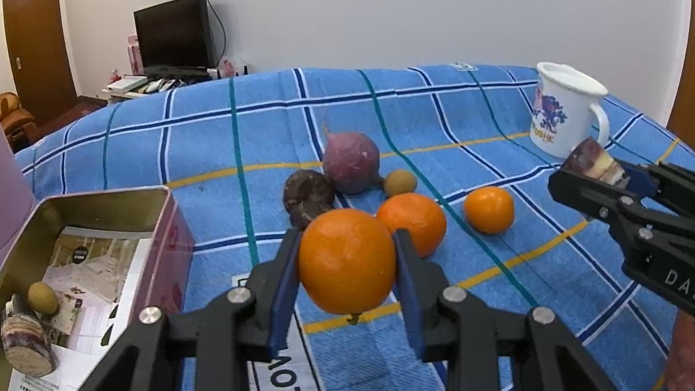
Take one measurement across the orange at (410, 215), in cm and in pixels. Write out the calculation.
Real size ~ 4.4 cm
Endpoints: (390, 198), (441, 240)
Size in pixels = sqrt((441 - 390)**2 + (240 - 198)**2) = 66 px
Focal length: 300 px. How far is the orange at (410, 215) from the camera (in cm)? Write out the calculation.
Depth = focal length * real size / size in pixels = 300 * 4.4 / 66 = 20.0 cm
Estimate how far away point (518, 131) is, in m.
0.357
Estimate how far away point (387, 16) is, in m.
1.193
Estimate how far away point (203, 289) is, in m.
0.167
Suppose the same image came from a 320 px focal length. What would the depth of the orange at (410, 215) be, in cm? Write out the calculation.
Depth = focal length * real size / size in pixels = 320 * 4.4 / 66 = 21.3 cm
